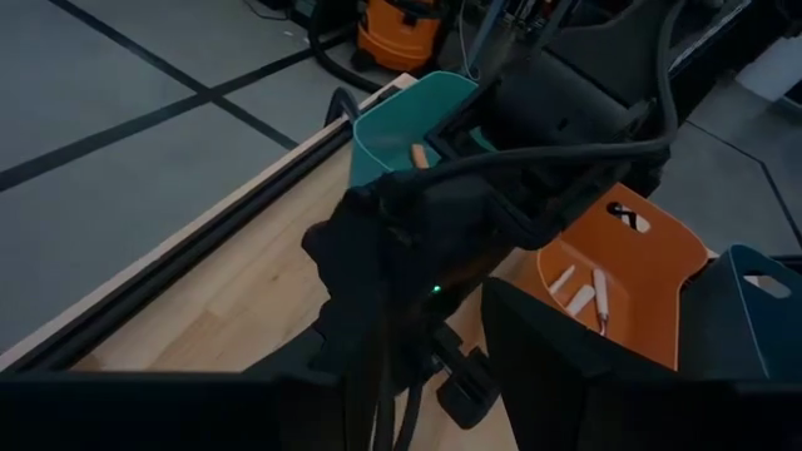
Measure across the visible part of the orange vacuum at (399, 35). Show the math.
Actual size ≈ 47.4 cm
Edge pixels: (359, 35), (436, 35)
Apparent size = 436 − 359 = 77 px
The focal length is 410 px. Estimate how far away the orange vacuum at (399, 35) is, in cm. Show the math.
Depth = focal length × actual size / apparent size = 410 × 47.4 / 77 = 252.4 cm
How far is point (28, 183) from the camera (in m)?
1.27
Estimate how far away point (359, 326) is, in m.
0.08
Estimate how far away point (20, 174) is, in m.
1.28
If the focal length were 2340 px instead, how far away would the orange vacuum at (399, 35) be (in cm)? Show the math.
Depth = focal length × actual size / apparent size = 2340 × 47.4 / 77 = 1440.5 cm
